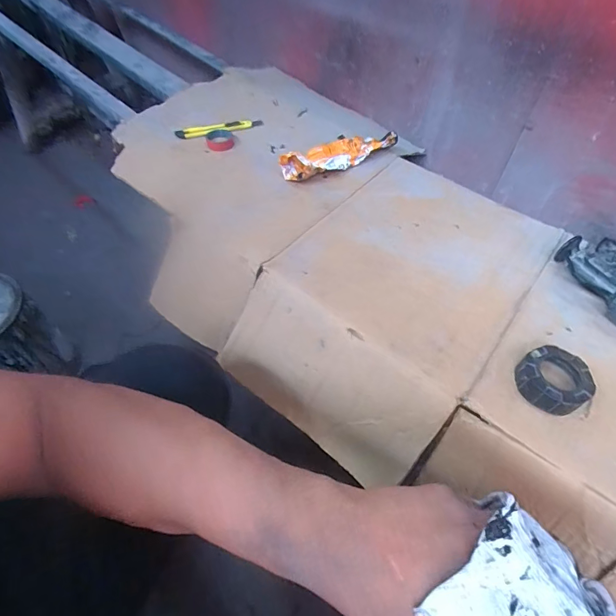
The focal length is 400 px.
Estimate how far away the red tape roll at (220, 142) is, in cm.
65.0
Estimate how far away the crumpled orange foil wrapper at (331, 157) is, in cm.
62.1
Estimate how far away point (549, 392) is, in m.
0.39
